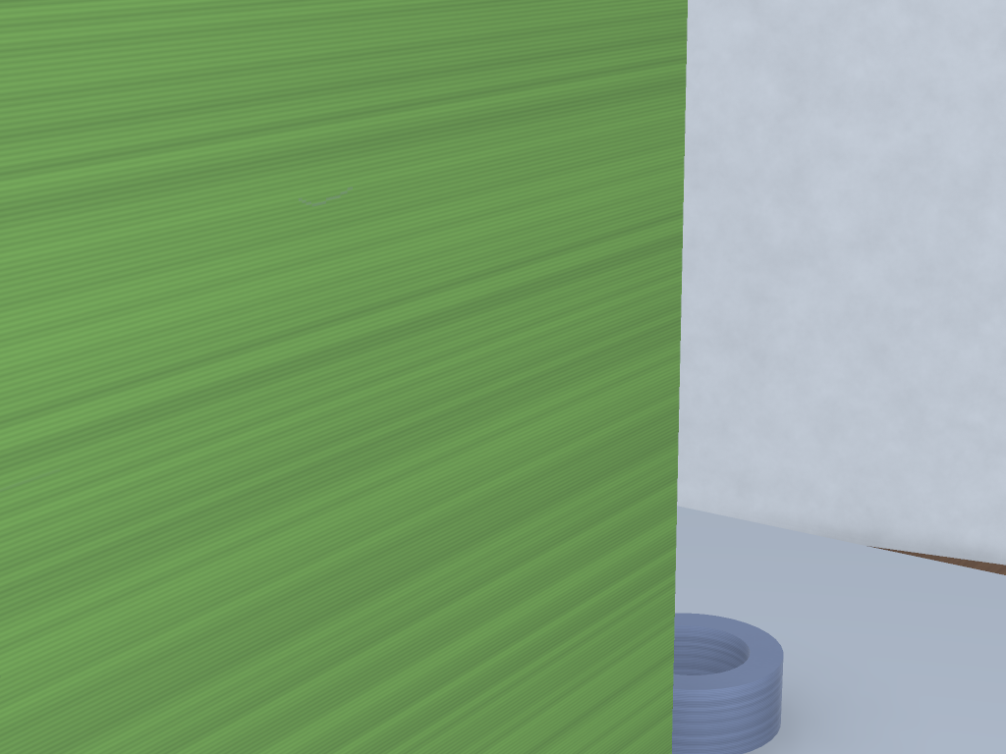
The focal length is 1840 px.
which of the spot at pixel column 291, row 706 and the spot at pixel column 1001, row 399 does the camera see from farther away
the spot at pixel column 1001, row 399

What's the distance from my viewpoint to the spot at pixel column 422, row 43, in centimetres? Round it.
19 centimetres

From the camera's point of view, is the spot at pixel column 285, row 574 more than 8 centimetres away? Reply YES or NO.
YES

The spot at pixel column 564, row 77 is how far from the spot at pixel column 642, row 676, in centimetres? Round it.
8 centimetres

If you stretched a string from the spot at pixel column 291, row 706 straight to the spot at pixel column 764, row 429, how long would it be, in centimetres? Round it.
277 centimetres

